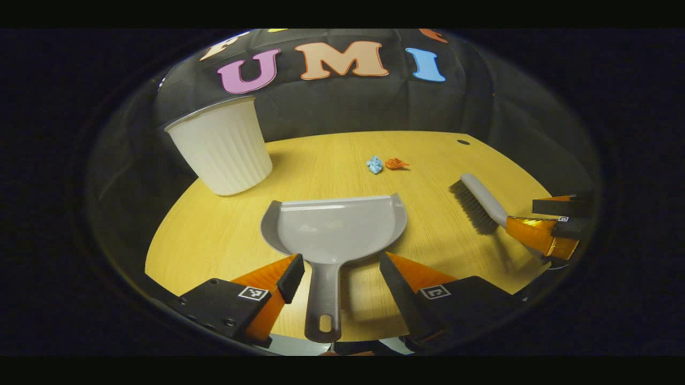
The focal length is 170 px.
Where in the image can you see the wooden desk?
(224, 240)

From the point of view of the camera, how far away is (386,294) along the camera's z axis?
151 millimetres

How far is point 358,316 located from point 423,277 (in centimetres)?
10.1

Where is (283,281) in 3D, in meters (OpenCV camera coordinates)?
(-0.035, 0.060, 0.089)

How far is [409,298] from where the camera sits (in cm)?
7.1

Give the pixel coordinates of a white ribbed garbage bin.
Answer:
[221, 146]

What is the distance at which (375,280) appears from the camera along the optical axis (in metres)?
0.169

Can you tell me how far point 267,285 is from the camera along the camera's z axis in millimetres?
80

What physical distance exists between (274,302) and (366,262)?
13.9 centimetres

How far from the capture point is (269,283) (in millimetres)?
84

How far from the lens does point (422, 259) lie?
0.600 feet

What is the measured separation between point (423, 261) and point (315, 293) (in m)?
0.135

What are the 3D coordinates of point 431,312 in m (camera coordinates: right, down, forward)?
(0.038, 0.056, 0.048)

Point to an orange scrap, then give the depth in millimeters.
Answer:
(396, 163), 370 millimeters

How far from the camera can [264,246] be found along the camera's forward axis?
0.724 ft

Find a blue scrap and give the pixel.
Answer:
(375, 164)

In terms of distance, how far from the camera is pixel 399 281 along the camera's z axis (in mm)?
92

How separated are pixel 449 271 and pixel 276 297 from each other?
193 millimetres

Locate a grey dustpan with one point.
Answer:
(334, 228)
